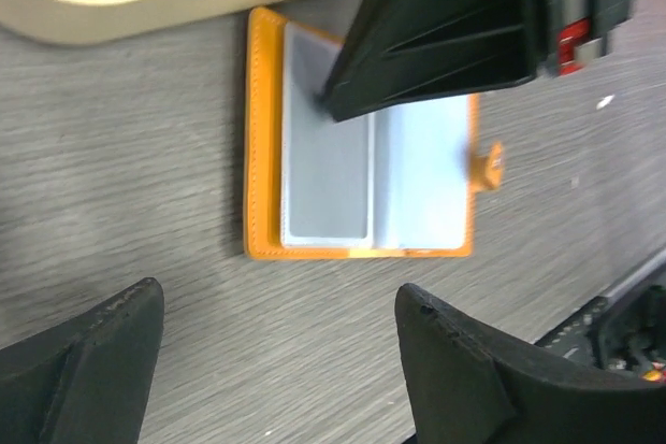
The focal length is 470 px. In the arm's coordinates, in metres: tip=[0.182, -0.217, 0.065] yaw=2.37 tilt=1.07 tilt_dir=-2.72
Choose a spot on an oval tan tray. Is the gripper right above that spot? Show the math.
Oval tan tray: pixel (56, 15)
Going straight down, the gripper lands at: (210, 288)
Error right in the picture ≈ -0.066 m
Error up in the picture ≈ 0.079 m
Picture right, in the arm's axes = (cos(yaw), sin(yaw)) = (cos(2.37), sin(2.37)) = (-0.717, 0.697)
Picture up, in the arm's axes = (-sin(yaw), cos(yaw)) = (-0.697, -0.717)
Move = error right × picture right + error up × picture up = -0.066 × (-0.717, 0.697) + 0.079 × (-0.697, -0.717) = (-0.008, -0.103) m
Target = tip + move = (0.182, -0.217) + (-0.008, -0.103) = (0.174, -0.320) m
Distance to move = √((-0.008)² + (-0.103)²) = 0.103 m
Lined up (within 0.02 m)? 0.103 ≥ 0.02, so no
